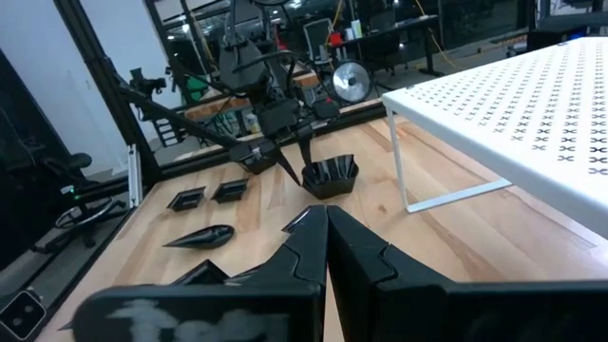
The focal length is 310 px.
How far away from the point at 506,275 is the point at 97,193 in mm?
843

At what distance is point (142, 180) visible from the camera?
72.3 cm

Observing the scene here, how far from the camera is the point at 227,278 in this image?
1.176 feet

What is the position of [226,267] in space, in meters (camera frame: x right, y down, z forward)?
(-0.096, 0.124, 0.391)

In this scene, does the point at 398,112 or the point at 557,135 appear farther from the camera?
the point at 398,112

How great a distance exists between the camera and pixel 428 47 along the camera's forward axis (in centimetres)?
435.5

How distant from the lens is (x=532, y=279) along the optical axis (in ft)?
0.869

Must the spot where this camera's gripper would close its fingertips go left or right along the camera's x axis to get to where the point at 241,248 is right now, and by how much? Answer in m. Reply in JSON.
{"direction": "left", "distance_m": 0.093}

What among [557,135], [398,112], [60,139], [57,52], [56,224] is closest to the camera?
[557,135]

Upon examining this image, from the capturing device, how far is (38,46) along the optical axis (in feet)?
10.322

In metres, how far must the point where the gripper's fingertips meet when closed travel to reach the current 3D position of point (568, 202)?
0.102

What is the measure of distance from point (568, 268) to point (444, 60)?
193.07 inches

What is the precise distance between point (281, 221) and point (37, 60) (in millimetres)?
4024

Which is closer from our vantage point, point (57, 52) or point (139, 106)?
point (139, 106)

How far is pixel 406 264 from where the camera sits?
0.065m

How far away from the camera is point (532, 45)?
9.973ft

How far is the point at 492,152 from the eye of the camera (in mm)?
172

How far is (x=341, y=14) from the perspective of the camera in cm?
377.5

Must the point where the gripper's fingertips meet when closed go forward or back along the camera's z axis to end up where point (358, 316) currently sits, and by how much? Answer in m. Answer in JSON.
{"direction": "back", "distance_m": 0.040}

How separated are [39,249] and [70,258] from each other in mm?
574

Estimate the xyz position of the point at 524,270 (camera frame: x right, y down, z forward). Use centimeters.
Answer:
(19.9, 9.1, 27.5)

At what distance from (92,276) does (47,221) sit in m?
3.147

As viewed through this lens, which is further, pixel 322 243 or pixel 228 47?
pixel 228 47

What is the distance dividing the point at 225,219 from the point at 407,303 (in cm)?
48.0

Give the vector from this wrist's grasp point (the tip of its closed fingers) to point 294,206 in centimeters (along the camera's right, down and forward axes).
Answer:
(-2.4, 4.0, 37.2)

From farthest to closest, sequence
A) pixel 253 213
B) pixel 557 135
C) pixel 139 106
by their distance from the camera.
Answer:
pixel 139 106
pixel 253 213
pixel 557 135

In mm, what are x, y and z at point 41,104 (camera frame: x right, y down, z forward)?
(-2806, -685, 3292)
